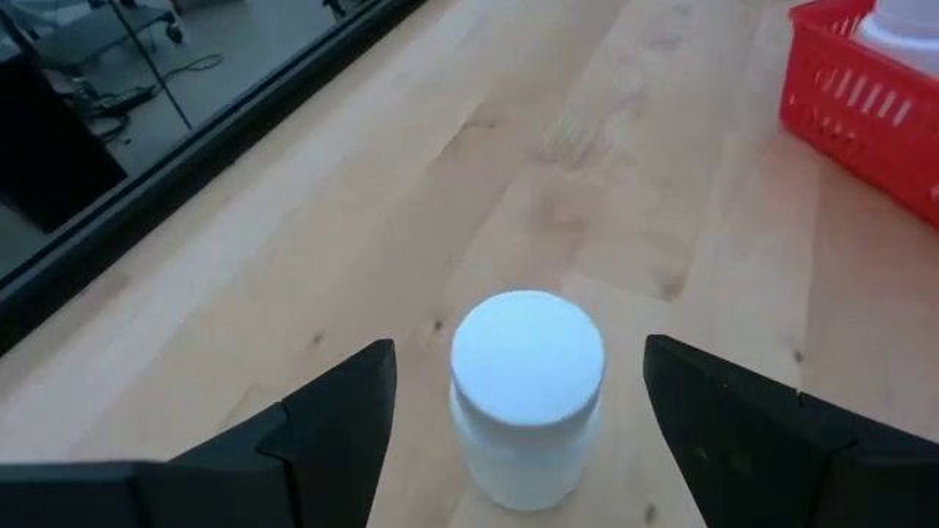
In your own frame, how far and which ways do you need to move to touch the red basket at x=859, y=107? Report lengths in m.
right 0.163 m, then up 0.052 m, then forward 0.128 m
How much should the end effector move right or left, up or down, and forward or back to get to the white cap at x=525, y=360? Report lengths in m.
right 0.002 m, then down 0.001 m, then back 0.002 m
